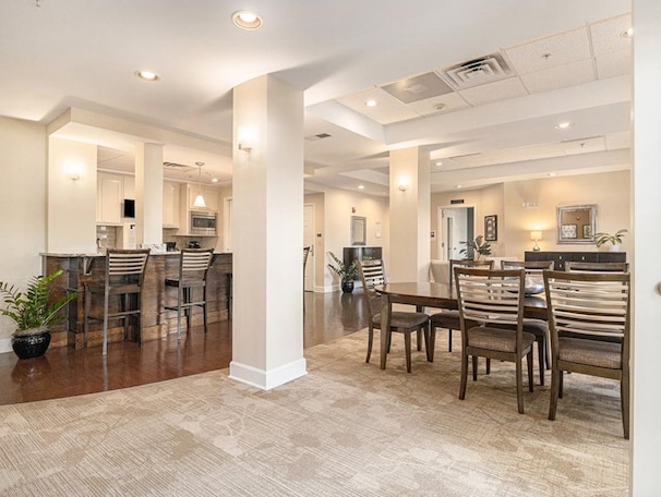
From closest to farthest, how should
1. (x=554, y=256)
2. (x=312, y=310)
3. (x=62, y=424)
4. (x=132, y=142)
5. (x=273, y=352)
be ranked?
(x=62, y=424) → (x=273, y=352) → (x=132, y=142) → (x=312, y=310) → (x=554, y=256)

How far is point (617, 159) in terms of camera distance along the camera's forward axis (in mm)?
6985

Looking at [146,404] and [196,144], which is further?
[196,144]

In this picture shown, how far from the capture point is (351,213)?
9.87 m

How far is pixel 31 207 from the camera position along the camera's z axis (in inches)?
178

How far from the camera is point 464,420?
8.19 feet

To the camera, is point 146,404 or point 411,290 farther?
point 411,290

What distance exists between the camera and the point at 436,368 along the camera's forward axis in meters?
3.52

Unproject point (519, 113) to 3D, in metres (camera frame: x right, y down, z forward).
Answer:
(2.16, -1.54, 4.38)

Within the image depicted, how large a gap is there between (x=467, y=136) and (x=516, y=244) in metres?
4.47

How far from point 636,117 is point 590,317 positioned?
1270 millimetres

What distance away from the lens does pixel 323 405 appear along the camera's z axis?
2721 mm

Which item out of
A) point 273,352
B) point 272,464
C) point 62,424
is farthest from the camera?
point 273,352

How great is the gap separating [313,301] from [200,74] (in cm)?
517

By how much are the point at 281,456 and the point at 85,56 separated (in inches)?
123

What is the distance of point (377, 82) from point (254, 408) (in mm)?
2838

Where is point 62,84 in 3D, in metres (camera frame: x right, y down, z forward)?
(-2.38, -1.46, 3.40)

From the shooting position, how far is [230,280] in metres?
5.66

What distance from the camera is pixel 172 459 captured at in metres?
2.04

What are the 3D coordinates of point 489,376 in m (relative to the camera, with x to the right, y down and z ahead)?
(1.37, 1.11, 3.33)

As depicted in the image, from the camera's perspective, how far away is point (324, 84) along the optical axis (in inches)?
132

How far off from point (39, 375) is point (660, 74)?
4.63 meters
